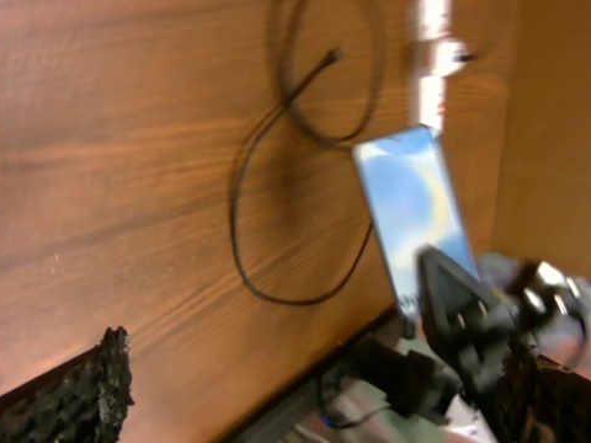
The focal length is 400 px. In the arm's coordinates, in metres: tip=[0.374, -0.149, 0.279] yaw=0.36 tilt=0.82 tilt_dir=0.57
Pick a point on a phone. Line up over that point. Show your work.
Phone: pixel (400, 161)
Spot straight below the gripper: (28, 183)
Error right in the picture ≈ 0.239 m
Error up in the picture ≈ 0.006 m
Picture right, in the arm's axes = (cos(yaw), sin(yaw)) = (cos(0.36), sin(0.36)) = (0.936, 0.352)
Picture up, in the arm's axes = (-sin(yaw), cos(yaw)) = (-0.352, 0.936)
Move = error right · picture right + error up · picture up = 0.239 · (0.936, 0.352) + 0.006 · (-0.352, 0.936) = (0.222, 0.090) m
Target = tip + move = (0.374, -0.149) + (0.222, 0.090) = (0.596, -0.059) m
Distance to move = √(0.222² + 0.090²) = 0.240 m
Lined up before moving (within 0.02 m)? 0.240 ≥ 0.02, so no
